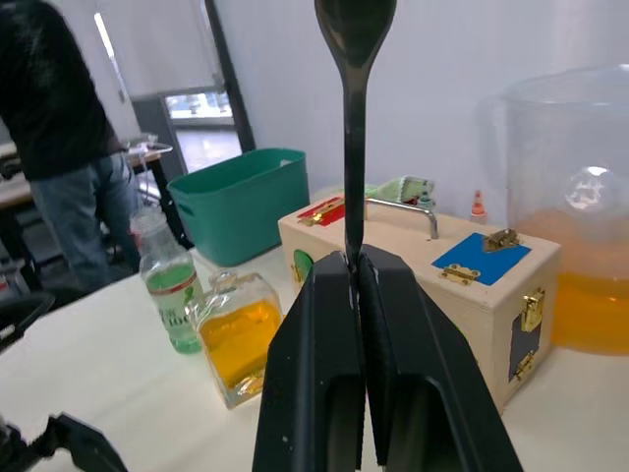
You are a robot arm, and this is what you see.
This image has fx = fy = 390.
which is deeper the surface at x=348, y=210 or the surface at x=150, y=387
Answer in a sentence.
Checking the surface at x=348, y=210 against the surface at x=150, y=387, the farther from the camera turns out to be the surface at x=150, y=387.

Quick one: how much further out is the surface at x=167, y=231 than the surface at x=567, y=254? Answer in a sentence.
The range offset of the surface at x=167, y=231 beyond the surface at x=567, y=254 is 4.5 inches.

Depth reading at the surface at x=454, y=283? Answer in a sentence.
The z-distance from the camera to the surface at x=454, y=283 is 13.2 inches.

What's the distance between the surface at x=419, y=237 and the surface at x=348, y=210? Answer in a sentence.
The real-world distance between the surface at x=419, y=237 and the surface at x=348, y=210 is approximately 13.4 inches.

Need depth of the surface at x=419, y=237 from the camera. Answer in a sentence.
Along the camera's viewing axis, the surface at x=419, y=237 is 16.4 inches out.

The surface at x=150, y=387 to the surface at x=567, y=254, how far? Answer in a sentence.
The segment joining the surface at x=150, y=387 and the surface at x=567, y=254 has a length of 19.0 inches.

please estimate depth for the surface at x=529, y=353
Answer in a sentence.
In this image, the depth of the surface at x=529, y=353 is roughly 14.7 inches.

